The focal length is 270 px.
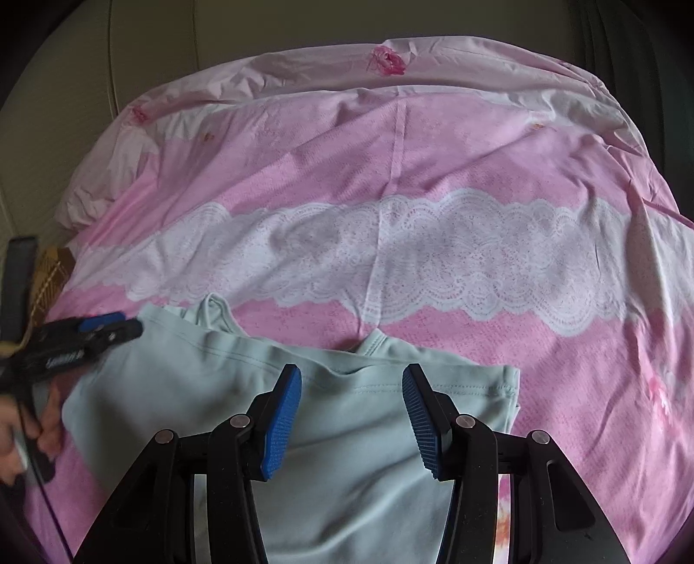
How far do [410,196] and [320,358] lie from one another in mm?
170

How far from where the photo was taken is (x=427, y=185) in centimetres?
24.3

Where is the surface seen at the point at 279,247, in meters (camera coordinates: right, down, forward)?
(-0.071, -0.052, 0.261)

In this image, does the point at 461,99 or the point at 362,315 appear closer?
the point at 362,315

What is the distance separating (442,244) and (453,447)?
0.597 ft

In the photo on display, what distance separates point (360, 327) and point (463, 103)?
36.3 cm

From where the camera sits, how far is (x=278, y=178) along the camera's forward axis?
0.310m

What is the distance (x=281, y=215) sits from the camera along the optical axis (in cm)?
26.7

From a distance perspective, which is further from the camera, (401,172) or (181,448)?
(401,172)

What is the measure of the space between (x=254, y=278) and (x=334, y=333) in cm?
11.3

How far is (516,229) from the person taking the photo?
0.202 meters

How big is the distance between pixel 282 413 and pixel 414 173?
0.275 m

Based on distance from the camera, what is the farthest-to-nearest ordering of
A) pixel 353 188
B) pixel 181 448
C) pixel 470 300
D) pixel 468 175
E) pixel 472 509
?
1. pixel 353 188
2. pixel 468 175
3. pixel 470 300
4. pixel 181 448
5. pixel 472 509

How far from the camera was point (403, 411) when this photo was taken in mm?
138

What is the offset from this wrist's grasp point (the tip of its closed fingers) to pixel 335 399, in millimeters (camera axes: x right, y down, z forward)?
(-10, 22, 18)

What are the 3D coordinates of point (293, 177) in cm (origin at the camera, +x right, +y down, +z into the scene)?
(-7.3, -15.5, 31.4)

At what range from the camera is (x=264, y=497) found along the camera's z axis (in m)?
0.111

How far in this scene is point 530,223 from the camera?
0.656ft

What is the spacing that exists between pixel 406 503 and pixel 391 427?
1.75 inches

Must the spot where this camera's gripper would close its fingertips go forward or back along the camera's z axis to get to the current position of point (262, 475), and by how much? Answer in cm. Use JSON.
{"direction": "back", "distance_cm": 6.6}

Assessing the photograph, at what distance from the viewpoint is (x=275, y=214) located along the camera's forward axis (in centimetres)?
26.7

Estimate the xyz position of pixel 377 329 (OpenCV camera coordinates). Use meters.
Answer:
(0.017, 0.020, 0.171)

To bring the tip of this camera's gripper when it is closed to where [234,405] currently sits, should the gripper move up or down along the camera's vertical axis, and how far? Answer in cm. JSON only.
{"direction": "down", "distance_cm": 3.0}

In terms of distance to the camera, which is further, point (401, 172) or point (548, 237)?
point (401, 172)

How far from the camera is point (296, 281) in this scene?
9.42 inches

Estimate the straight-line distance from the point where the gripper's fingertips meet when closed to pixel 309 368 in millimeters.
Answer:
40

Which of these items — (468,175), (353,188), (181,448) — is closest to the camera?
(181,448)
